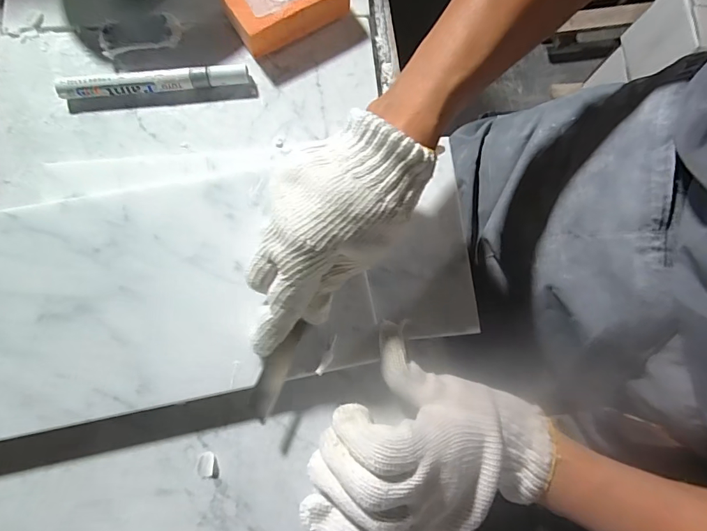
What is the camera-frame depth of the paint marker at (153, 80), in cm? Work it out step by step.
Edges: (54, 89), (249, 73)
True size across the line of sight ≈ 15.4 cm
Apparent size = √((249 - 54)² + (89 - 73)²) = 196 px
Focal length ≈ 430 px
Depth = focal length · true size / apparent size = 430 · 15.4 / 196 = 33.8 cm
